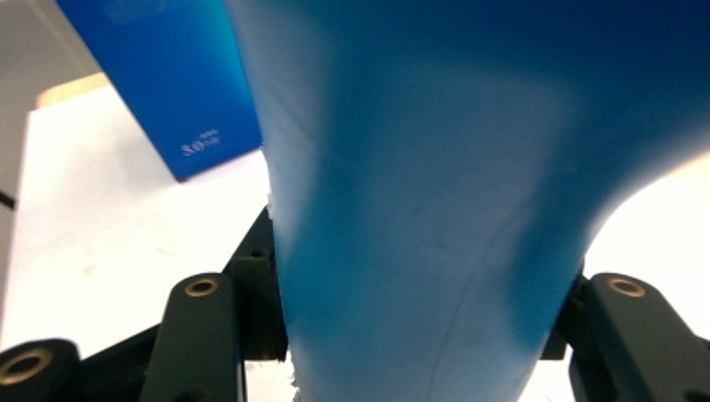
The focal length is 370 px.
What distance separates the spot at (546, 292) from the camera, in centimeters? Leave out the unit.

6.3

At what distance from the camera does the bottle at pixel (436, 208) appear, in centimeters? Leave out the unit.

4.9

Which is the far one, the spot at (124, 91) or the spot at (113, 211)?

spot at (113, 211)

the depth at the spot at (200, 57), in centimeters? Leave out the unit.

27.5

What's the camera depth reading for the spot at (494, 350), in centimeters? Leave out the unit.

6.7

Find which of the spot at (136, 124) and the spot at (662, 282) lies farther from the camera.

spot at (136, 124)

